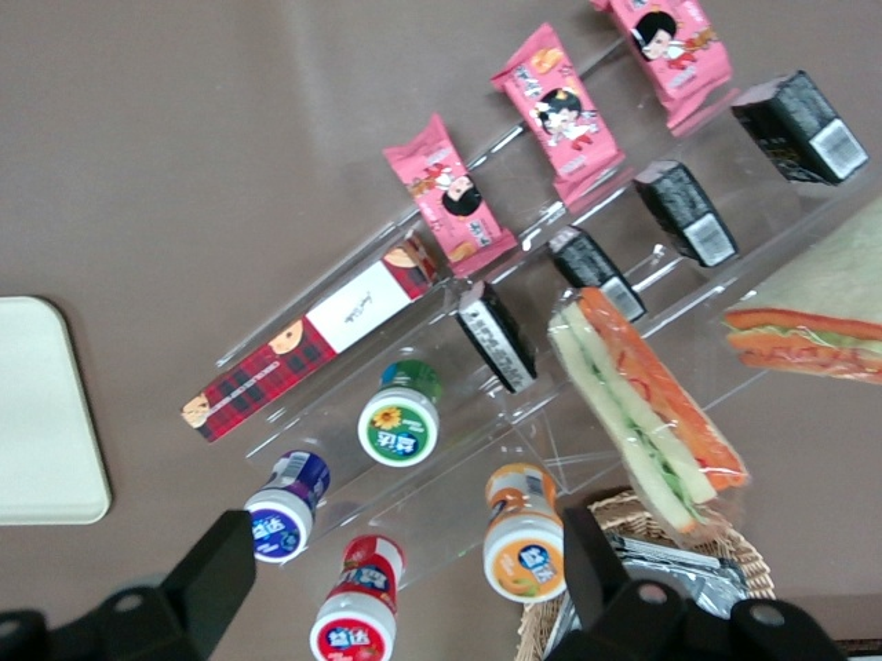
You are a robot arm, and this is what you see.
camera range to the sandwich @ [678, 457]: 29.0 cm
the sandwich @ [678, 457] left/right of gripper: right
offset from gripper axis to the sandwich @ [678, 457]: 13.6 cm to the right, 3.3 cm down
